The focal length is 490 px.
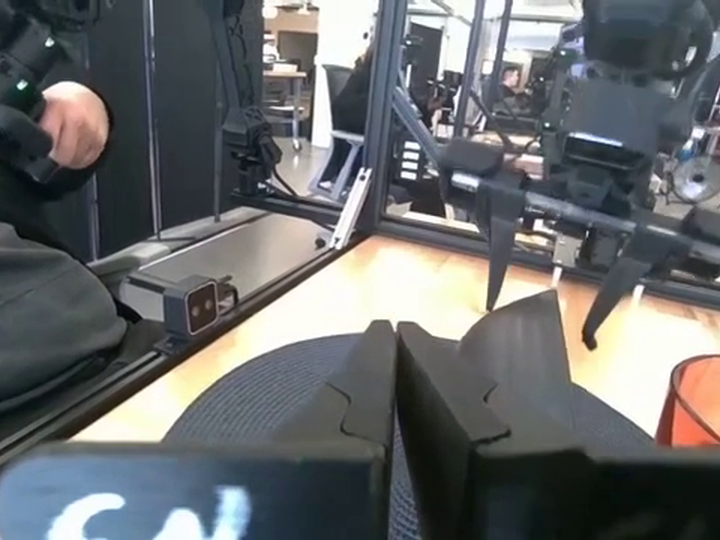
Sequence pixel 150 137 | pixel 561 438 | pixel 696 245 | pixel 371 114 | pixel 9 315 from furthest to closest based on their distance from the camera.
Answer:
pixel 150 137 → pixel 371 114 → pixel 9 315 → pixel 696 245 → pixel 561 438

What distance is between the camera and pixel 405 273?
2.204ft

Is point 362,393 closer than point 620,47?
Yes

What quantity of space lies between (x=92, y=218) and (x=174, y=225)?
0.509 m

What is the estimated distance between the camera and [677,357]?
52.9 centimetres

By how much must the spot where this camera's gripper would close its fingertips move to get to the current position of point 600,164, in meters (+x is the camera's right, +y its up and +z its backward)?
(0.138, 0.081, -0.187)

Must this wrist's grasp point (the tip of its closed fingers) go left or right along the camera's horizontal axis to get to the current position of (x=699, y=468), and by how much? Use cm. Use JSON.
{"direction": "right", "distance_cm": 1.7}

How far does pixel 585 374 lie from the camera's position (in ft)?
1.588

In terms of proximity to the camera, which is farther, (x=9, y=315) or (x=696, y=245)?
(x=9, y=315)

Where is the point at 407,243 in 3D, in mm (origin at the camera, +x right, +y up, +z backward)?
(74, 42, -783)

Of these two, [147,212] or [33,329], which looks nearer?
[33,329]

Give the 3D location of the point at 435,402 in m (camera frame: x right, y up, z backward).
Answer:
(0.011, -0.019, -0.072)

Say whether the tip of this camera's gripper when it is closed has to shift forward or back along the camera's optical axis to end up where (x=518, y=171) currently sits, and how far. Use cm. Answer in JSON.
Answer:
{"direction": "forward", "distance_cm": 20.5}

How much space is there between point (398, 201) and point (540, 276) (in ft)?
0.857

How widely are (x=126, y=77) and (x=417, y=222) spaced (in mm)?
1822

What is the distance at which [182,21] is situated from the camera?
2241 millimetres

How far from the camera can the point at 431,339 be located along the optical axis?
9.3 cm

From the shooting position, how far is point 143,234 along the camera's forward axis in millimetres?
2389

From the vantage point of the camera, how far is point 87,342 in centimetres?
40.5

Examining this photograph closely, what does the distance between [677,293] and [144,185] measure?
2.242 m

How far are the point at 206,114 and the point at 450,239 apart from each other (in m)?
2.164

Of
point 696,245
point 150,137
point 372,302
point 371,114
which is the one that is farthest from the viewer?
point 150,137

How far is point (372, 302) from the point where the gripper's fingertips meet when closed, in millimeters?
475

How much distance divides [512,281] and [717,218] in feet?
1.317

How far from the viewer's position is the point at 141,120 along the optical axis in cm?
219.0

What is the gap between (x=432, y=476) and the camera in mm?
75

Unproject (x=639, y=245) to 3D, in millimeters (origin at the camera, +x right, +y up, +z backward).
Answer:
(166, 15, -295)
